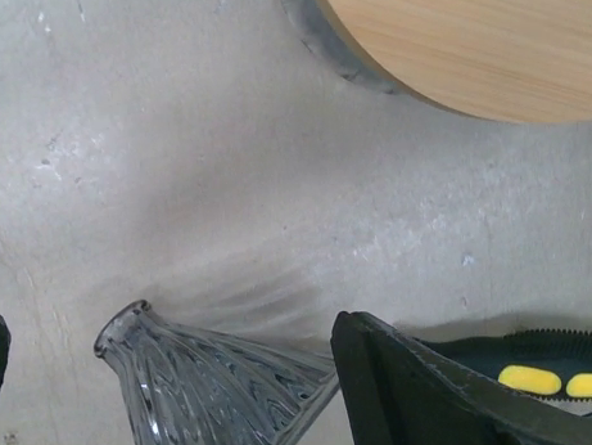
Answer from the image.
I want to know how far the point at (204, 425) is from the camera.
189 mm
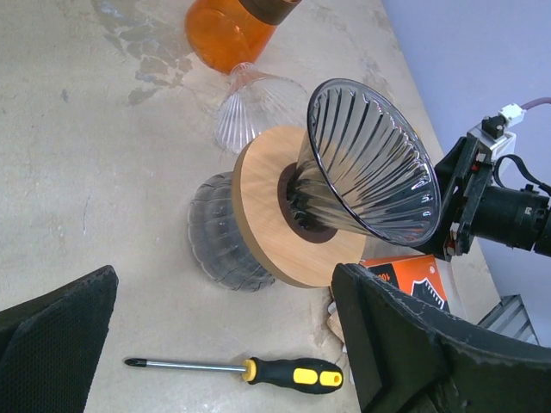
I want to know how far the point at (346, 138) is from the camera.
262 mm
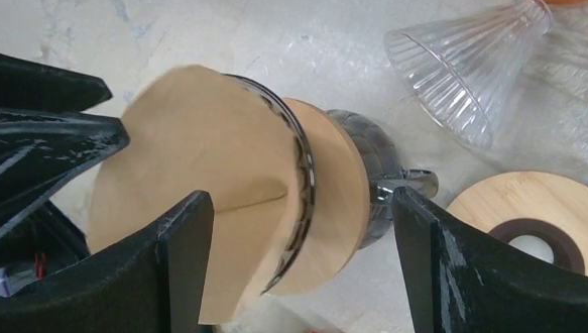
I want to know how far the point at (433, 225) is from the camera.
110 mm
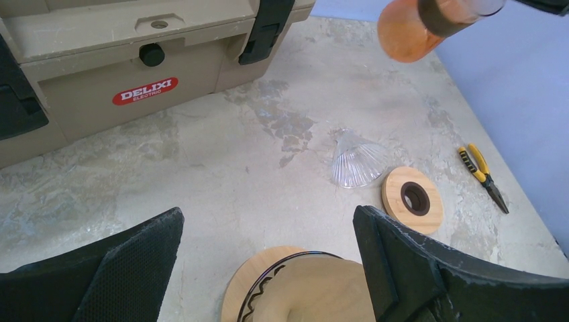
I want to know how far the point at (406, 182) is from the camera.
494 mm
